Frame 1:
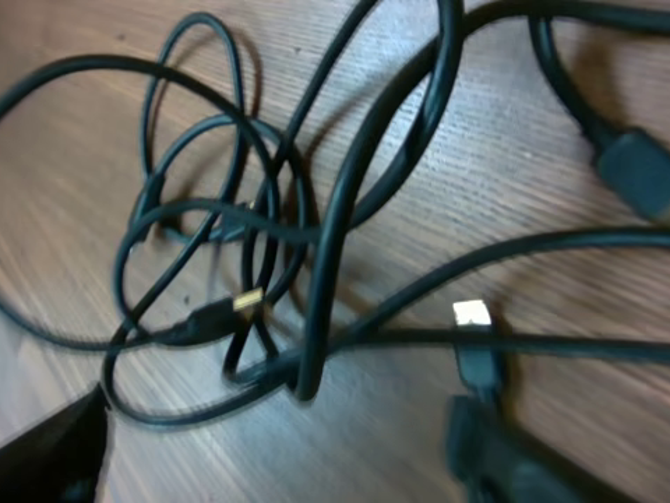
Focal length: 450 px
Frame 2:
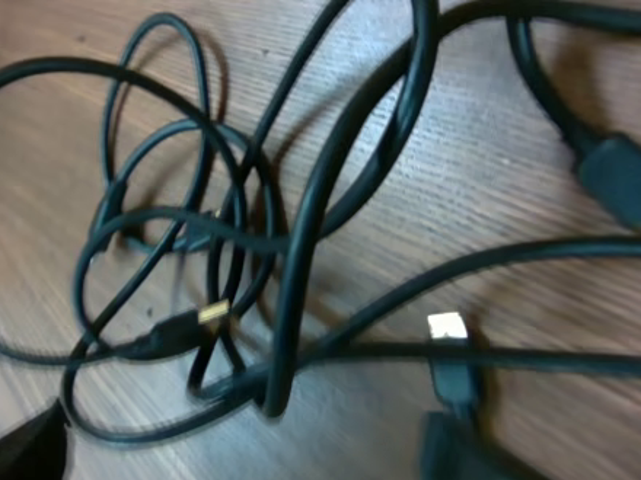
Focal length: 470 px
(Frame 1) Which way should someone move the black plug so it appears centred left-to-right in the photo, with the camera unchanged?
left
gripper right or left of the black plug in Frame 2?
left
